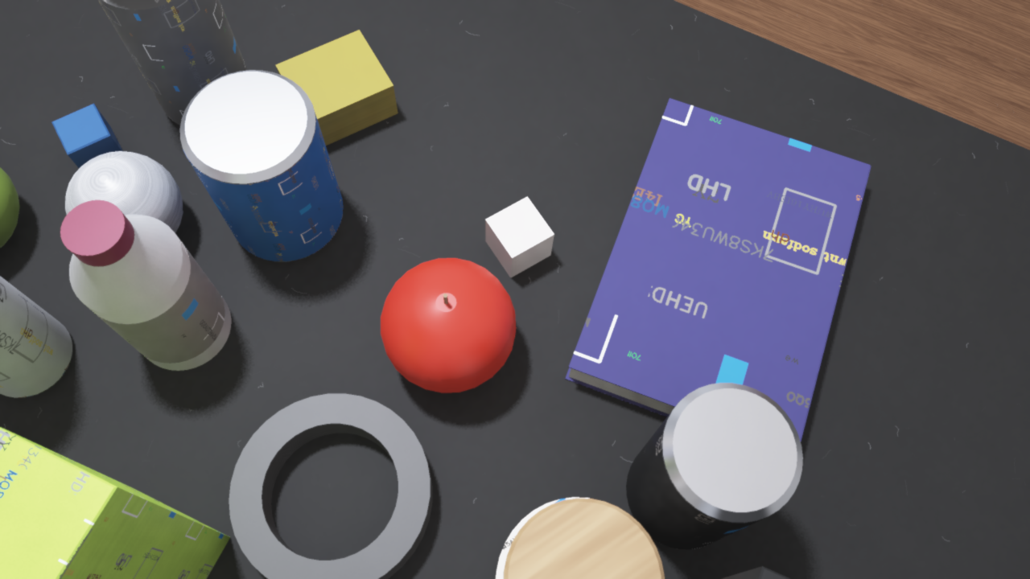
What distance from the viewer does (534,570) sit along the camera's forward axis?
0.40 metres

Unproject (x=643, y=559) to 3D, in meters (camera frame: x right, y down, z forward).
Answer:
(0.059, 0.125, 0.402)

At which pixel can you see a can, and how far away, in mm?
(264, 163), 467 mm

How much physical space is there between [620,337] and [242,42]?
13.80 inches

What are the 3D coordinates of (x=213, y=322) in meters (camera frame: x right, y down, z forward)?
(-0.179, 0.020, 0.516)

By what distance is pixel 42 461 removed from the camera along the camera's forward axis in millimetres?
347

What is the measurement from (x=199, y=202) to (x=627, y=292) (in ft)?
0.95

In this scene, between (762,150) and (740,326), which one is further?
(762,150)

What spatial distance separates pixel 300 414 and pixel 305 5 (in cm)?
31.9

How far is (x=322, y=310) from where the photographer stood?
55.3cm

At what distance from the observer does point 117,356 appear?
0.54m

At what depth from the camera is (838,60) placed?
1.62 metres

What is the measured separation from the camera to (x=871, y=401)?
542 mm

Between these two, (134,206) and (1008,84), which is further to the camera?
(1008,84)

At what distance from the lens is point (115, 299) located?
0.44 meters

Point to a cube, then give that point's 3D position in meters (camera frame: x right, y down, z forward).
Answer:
[86,135], at (-0.278, -0.100, 0.564)

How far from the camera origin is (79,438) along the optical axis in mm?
517

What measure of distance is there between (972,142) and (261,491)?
0.53 m

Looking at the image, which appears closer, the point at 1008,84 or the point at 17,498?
the point at 17,498
